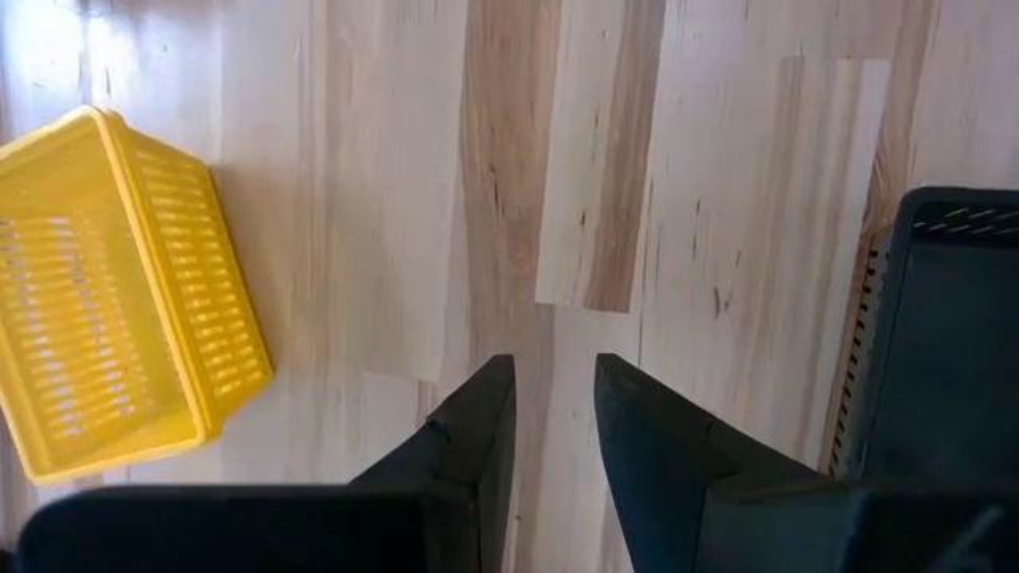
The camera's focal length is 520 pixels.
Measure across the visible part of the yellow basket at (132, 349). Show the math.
Actual size ≈ 15.0 cm
Opposite edges: (52, 124), (158, 456)
Size in the image = sqrt((158 - 52)^2 + (456 - 124)^2) = 349 px
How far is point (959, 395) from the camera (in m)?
0.206
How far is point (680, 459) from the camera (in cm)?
6.5
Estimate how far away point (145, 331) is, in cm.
29.5
